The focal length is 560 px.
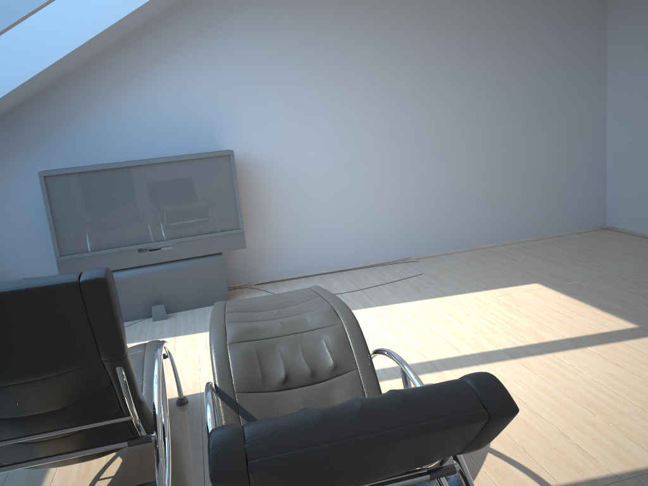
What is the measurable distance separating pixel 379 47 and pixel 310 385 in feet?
14.1

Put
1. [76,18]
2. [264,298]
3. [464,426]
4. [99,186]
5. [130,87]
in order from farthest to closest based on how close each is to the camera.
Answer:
[130,87] > [99,186] > [76,18] > [264,298] > [464,426]

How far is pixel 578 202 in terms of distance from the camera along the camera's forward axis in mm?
6708

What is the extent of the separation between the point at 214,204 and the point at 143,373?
274 cm

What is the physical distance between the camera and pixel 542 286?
5.00 meters

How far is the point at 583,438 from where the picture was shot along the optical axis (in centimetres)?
273

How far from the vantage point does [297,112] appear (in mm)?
5747

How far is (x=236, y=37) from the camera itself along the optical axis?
5479 mm

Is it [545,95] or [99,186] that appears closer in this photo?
[99,186]

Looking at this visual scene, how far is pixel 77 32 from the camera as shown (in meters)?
4.55

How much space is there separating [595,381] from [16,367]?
2.97m

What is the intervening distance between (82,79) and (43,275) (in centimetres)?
192

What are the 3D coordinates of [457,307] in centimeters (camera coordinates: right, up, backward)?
(112, -54, -469)

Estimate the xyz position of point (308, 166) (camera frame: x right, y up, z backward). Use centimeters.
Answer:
(-16, 81, -588)

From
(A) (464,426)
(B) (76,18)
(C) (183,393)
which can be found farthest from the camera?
(B) (76,18)

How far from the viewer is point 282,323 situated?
9.00 feet

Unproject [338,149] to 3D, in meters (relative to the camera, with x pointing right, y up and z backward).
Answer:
(0.16, 0.99, -5.92)

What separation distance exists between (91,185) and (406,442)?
14.4 feet

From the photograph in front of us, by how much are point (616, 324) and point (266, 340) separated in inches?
108

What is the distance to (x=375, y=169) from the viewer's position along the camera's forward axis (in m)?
6.05

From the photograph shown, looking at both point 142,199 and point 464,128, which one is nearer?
point 142,199

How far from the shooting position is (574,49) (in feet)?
20.8

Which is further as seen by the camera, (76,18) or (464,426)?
(76,18)
